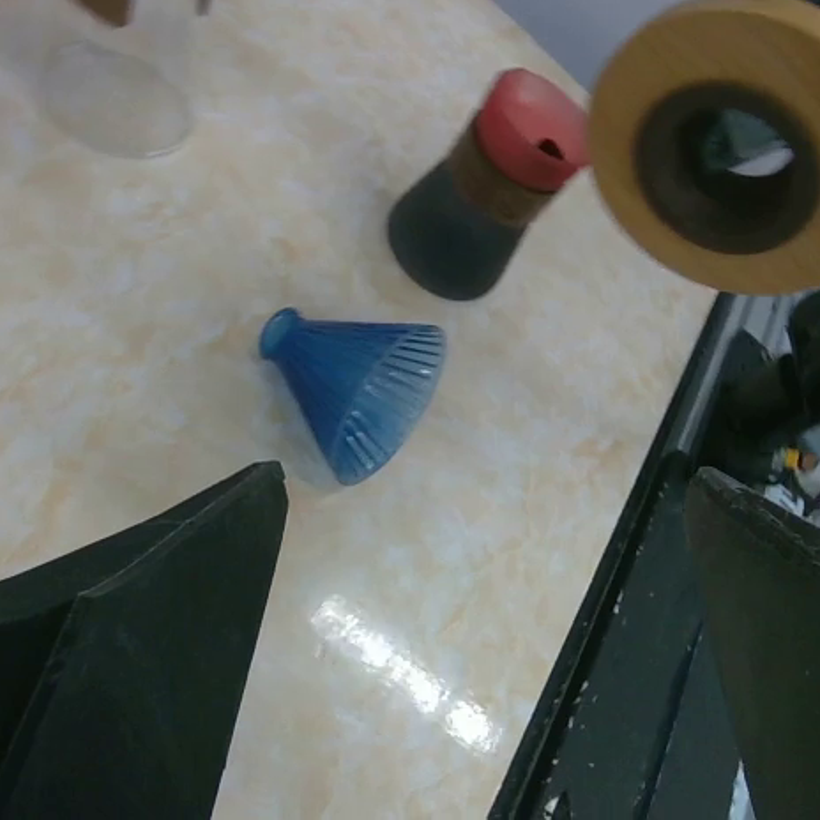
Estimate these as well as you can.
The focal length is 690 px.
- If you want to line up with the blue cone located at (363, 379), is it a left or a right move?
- left
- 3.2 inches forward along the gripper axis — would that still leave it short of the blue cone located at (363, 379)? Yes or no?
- yes
